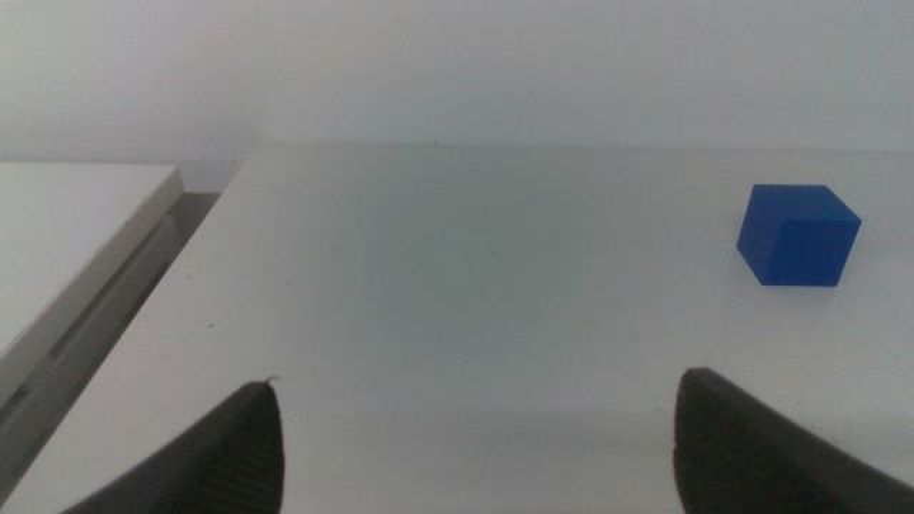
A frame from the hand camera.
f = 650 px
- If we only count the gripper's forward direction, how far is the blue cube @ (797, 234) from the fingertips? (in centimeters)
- The blue cube @ (797, 234): 28.3 cm.
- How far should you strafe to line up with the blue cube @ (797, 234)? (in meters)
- About 0.209 m right, I think.
